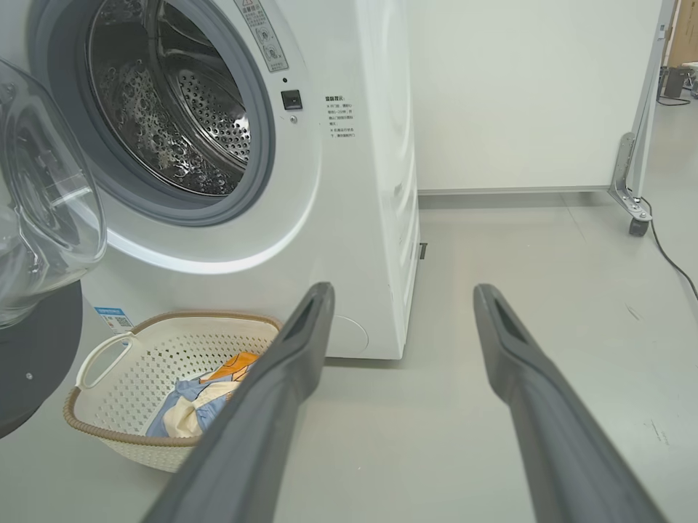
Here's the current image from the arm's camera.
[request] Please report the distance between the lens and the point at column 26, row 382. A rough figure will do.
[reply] 355 millimeters
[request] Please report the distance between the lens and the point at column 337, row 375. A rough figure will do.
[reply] 647 millimeters
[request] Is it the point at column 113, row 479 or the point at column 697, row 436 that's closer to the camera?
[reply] the point at column 697, row 436
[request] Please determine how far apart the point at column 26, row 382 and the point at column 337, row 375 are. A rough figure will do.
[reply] 419 millimeters
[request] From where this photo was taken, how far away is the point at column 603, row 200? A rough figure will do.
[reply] 1043 millimeters
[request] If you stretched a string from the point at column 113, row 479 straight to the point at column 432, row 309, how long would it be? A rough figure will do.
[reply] 628 millimeters
